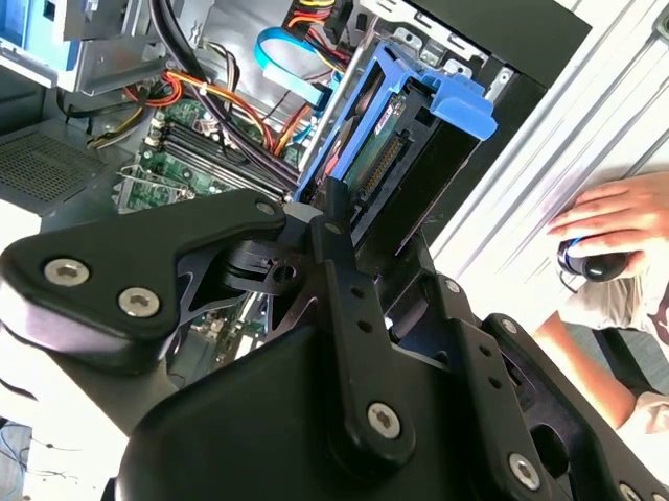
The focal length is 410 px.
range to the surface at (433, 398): 3.2 in
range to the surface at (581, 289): 28.8 in
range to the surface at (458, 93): 4.6 in
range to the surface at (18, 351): 2.6 in
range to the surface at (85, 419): 2.5 in
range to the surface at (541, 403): 3.9 in
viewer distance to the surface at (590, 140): 16.3 in
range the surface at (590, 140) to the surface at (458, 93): 14.8 in
